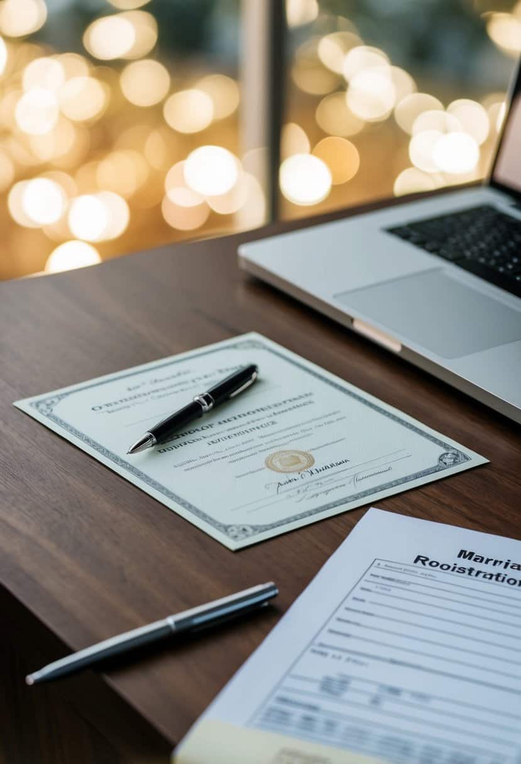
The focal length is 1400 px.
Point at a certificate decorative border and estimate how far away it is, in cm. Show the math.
Location: (244, 528)
Opposite edges: (34, 406), (467, 460)
Size in the image = sqrt((467 - 34)^2 + (460 - 406)^2) = 436 px
Actual size: about 26.5 cm
Depth = focal length * actual size / size in the image = 1400 * 26.5 / 436 = 85.1 cm
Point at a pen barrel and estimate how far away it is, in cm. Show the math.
Location: (105, 650)
Opposite edges: (32, 679), (169, 626)
Size in the image = sqrt((169 - 32)^2 + (679 - 626)^2) = 147 px
Actual size: about 7.3 cm
Depth = focal length * actual size / size in the image = 1400 * 7.3 / 147 = 69.5 cm
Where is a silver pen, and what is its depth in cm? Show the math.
Location: (160, 632)
Opposite edges: (25, 680), (277, 590)
Size in the image = sqrt((277 - 25)^2 + (680 - 590)^2) = 268 px
Actual size: about 13.6 cm
Depth = focal length * actual size / size in the image = 1400 * 13.6 / 268 = 71.0 cm
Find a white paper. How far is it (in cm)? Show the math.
Location: (251, 439)
Opposite edges: (18, 405), (481, 462)
Size in the image = sqrt((481 - 18)^2 + (462 - 405)^2) = 466 px
Actual size: about 28.9 cm
Depth = focal length * actual size / size in the image = 1400 * 28.9 / 466 = 86.8 cm
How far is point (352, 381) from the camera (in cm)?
94.3
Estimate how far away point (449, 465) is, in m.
0.851
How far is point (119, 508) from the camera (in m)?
0.800
